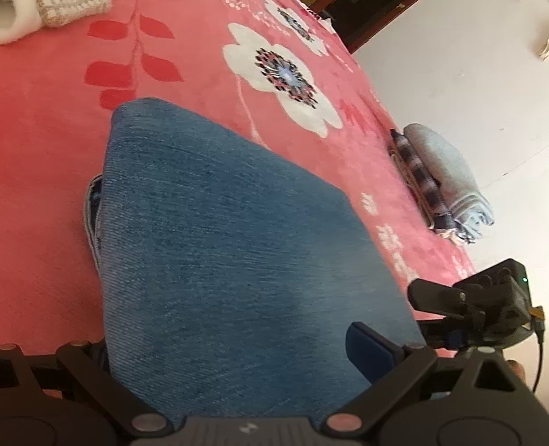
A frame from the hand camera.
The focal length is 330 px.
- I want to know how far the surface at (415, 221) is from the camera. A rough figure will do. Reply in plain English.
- Measured from the camera, the surface at (415, 221) is 22 in away.
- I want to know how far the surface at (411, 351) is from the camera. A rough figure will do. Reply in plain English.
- Measured from the camera, the surface at (411, 351) is 4 in away.
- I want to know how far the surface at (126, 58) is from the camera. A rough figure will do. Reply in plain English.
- Measured from the camera, the surface at (126, 58) is 10 in away.
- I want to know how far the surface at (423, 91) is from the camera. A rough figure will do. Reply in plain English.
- Measured from the camera, the surface at (423, 91) is 65 in away.
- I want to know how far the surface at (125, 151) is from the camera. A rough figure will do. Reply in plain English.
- Measured from the camera, the surface at (125, 151) is 5 in away.
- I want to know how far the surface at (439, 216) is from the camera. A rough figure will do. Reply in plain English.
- Measured from the camera, the surface at (439, 216) is 23 in away.
